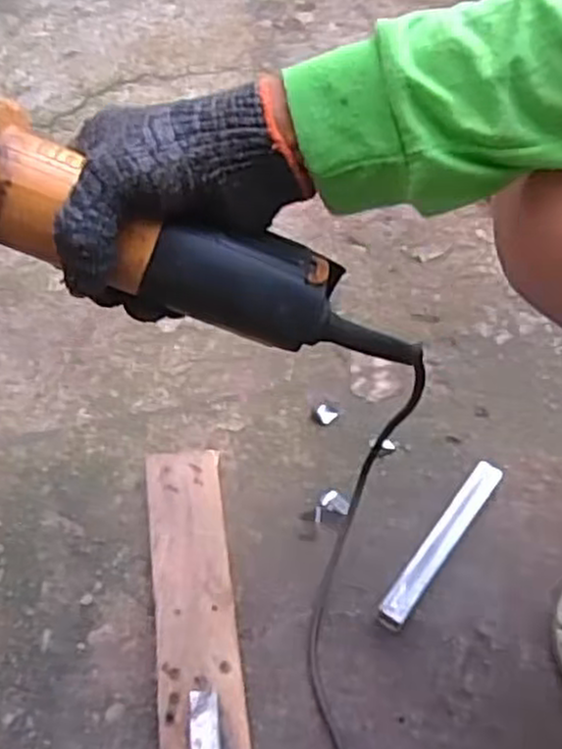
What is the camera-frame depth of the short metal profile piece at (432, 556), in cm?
61.9
